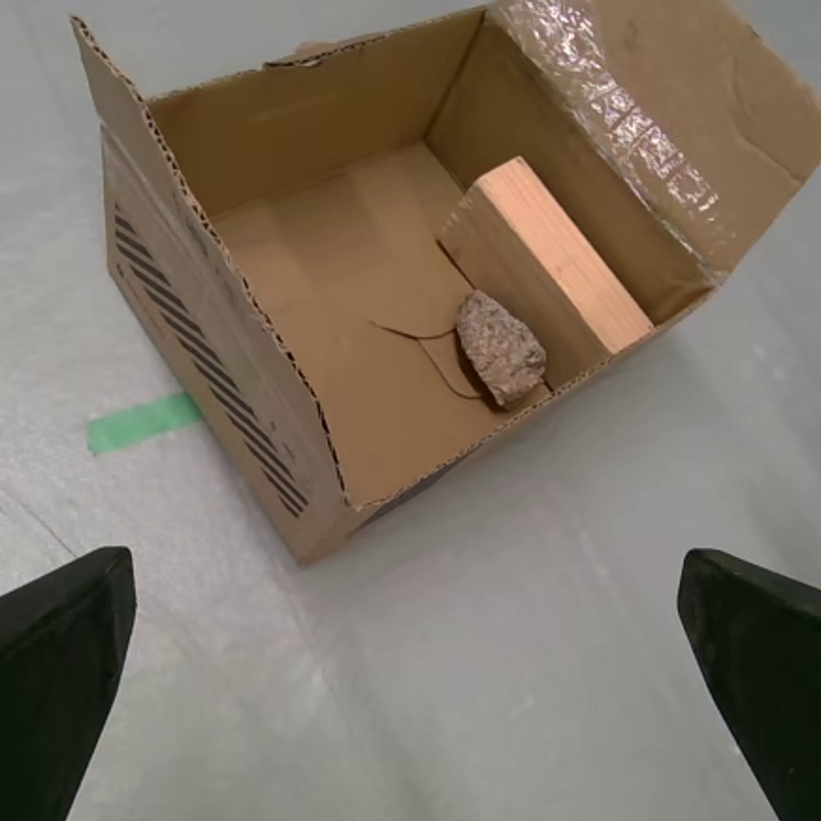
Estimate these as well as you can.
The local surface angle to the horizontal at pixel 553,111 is 90 degrees.
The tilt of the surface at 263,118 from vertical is 0 degrees.
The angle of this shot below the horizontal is 59 degrees.
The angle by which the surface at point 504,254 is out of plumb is 1 degree.
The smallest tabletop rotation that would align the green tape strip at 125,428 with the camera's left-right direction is 28 degrees.
